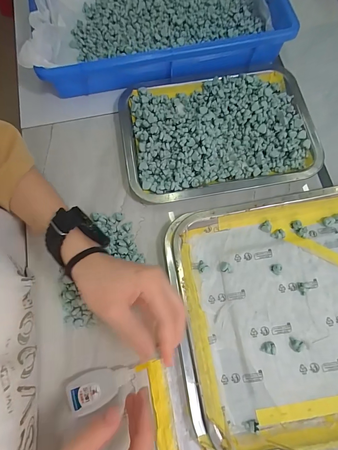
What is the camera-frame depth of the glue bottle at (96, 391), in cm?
30.2
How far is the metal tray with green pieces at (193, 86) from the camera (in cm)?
39.3
